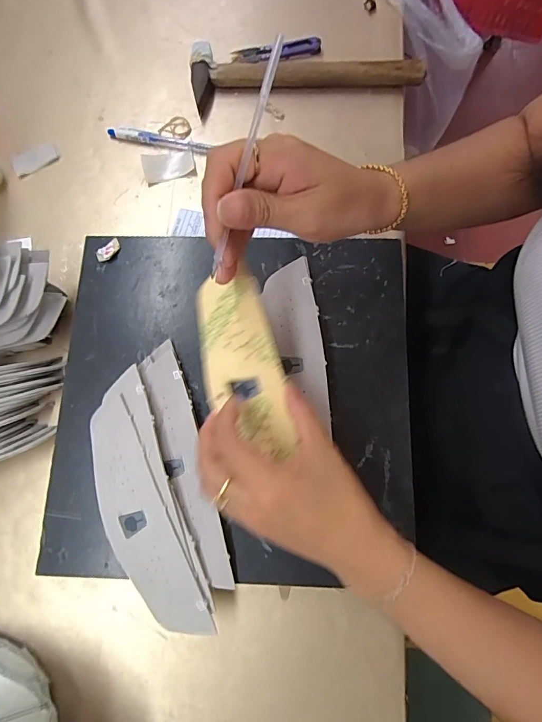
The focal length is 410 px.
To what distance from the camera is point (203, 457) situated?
279 mm

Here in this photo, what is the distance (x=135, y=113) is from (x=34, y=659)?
53.3 centimetres

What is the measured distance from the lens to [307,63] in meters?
0.453

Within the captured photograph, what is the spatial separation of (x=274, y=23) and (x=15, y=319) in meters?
0.449

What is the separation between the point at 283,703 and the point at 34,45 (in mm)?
727

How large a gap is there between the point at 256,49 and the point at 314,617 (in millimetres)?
585

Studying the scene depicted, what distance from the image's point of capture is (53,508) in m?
0.339

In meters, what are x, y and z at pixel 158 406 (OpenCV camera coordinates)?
(-0.095, 0.038, 0.348)

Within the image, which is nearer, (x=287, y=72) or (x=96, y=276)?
(x=96, y=276)

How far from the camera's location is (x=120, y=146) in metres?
0.448

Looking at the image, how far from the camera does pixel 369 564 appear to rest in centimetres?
25.1

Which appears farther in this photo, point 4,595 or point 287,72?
point 287,72

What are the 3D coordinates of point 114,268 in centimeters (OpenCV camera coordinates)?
(-14.8, -8.8, 39.0)

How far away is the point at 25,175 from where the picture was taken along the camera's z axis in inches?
17.42

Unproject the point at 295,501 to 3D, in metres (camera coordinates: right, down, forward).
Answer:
(0.014, 0.083, 0.241)

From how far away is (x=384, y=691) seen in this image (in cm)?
32.3

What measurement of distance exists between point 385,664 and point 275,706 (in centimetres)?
9.3

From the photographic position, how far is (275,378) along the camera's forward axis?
29.8cm

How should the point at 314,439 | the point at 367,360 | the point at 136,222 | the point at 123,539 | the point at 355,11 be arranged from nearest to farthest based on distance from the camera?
the point at 314,439, the point at 123,539, the point at 367,360, the point at 136,222, the point at 355,11

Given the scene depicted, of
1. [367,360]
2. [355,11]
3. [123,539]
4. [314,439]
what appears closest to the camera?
[314,439]

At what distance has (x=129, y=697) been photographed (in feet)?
1.086

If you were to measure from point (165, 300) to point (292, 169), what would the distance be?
198 mm

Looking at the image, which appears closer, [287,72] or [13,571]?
[13,571]
